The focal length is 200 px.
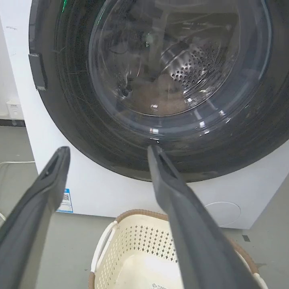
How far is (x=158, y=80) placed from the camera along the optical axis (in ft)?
1.339

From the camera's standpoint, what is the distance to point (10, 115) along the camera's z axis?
3.209 feet

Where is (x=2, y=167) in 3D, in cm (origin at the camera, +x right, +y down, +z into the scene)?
(-60.9, 10.1, 75.7)

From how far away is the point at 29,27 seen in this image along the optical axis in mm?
279

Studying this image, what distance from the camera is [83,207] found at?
56.9cm

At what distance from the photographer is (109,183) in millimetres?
511

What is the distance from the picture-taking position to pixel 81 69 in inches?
13.61

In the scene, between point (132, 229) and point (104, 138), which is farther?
point (132, 229)

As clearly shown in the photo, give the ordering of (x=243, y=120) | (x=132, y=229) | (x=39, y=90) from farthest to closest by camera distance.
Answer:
(x=132, y=229) → (x=243, y=120) → (x=39, y=90)

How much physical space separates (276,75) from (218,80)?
0.093 metres

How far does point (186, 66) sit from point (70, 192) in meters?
0.432

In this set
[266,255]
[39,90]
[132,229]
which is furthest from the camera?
[266,255]

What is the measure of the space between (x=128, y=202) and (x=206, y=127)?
290 millimetres

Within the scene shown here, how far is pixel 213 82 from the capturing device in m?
0.410

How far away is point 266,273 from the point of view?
0.558 meters

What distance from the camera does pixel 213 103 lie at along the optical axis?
42.7 cm

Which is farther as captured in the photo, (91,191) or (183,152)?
(91,191)

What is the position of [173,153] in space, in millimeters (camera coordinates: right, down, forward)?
(58, 18, 420)

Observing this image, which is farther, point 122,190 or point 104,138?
point 122,190

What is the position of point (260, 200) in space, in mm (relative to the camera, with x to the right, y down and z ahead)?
(293, 144, 550)

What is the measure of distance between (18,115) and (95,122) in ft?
2.748

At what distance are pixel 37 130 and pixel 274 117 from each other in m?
0.468

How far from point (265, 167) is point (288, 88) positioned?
0.676 feet
